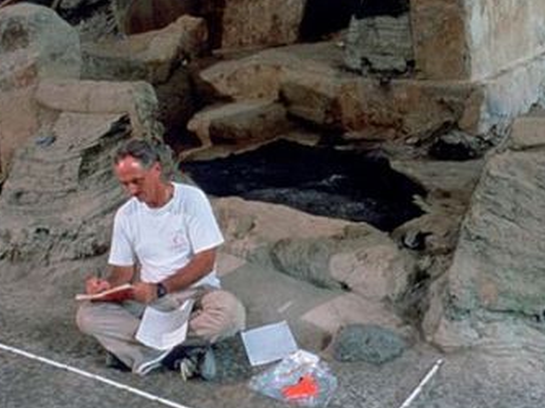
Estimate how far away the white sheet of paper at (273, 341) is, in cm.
421.9
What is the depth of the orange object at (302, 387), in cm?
379.1
